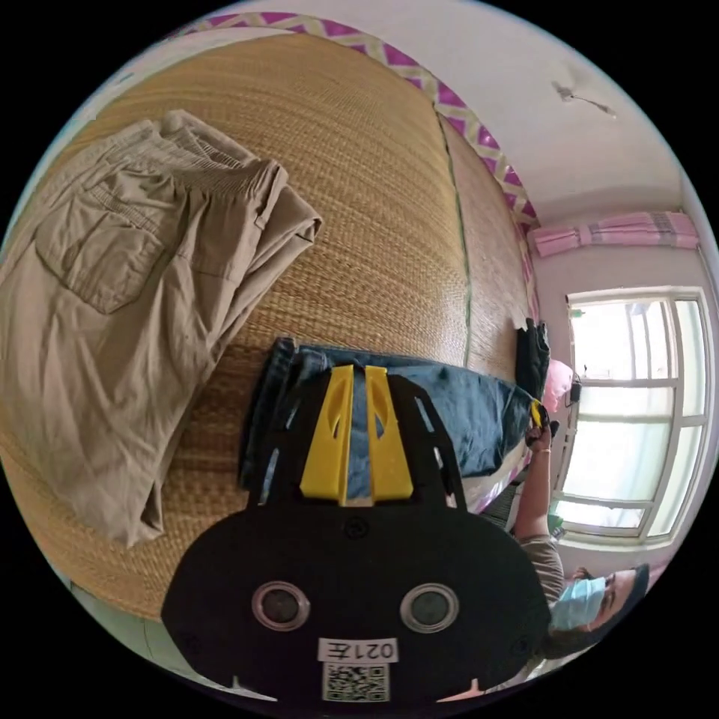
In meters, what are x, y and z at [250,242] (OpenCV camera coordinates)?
(-0.092, -0.099, 0.143)

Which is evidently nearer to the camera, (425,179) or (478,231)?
(425,179)

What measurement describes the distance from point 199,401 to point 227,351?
53mm

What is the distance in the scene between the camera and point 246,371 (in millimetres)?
182

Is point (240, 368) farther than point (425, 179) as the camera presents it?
No

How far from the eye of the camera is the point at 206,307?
0.413 feet

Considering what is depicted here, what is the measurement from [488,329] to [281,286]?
0.577 m

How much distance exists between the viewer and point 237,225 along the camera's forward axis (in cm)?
12.6

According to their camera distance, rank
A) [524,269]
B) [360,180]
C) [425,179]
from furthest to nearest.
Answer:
[524,269] > [425,179] > [360,180]

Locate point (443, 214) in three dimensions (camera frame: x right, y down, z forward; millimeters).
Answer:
(199, -362, 418)

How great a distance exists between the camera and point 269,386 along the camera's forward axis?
0.591 feet

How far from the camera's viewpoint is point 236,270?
5.39 inches

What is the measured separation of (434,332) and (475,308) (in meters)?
0.234

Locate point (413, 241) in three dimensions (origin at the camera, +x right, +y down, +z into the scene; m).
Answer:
(0.092, -0.216, 0.334)

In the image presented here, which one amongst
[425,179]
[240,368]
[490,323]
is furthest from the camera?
[490,323]

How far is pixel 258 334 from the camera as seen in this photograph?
18.9 cm

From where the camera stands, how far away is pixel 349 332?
25.2 centimetres

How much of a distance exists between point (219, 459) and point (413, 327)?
30.8cm

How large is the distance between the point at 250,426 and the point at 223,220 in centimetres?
17.8

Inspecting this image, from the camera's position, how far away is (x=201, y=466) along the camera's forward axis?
0.492 ft

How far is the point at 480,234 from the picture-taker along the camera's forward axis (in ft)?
1.936

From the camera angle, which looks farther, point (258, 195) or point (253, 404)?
point (253, 404)

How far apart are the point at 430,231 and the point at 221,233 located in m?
0.389
